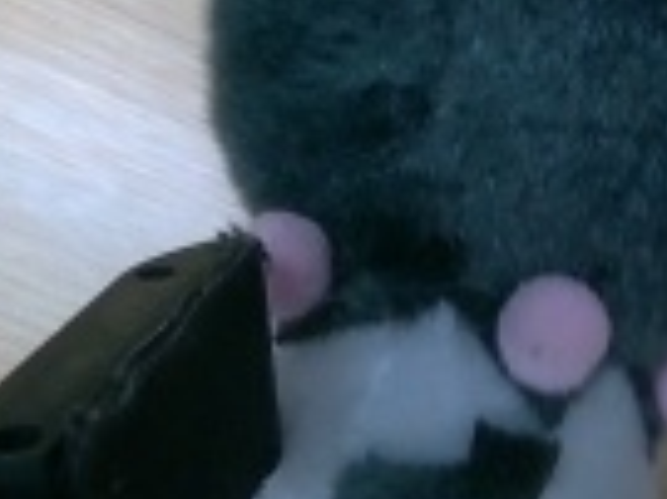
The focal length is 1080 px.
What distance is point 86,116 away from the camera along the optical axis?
16.1 centimetres

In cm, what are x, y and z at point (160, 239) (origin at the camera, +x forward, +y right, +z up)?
(16.1, -2.3, 0.1)

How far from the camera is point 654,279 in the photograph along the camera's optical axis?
10.9 cm

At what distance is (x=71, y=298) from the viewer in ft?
0.547

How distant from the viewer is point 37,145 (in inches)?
6.45

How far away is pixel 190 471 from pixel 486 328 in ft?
0.137

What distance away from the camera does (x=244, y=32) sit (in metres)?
0.113

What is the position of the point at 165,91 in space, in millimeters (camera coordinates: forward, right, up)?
(157, -22, 22)

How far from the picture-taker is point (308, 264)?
4.02 inches

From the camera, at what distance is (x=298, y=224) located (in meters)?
0.102

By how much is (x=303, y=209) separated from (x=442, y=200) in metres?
0.019

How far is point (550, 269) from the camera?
0.112 m

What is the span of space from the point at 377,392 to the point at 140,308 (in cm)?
2.5

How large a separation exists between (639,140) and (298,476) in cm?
4.6

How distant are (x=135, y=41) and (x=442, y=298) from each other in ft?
0.216

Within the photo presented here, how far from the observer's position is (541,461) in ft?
0.374

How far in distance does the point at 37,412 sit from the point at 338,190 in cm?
3.6

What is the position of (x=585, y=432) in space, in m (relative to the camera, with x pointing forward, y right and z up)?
(0.115, 0.027, -0.020)
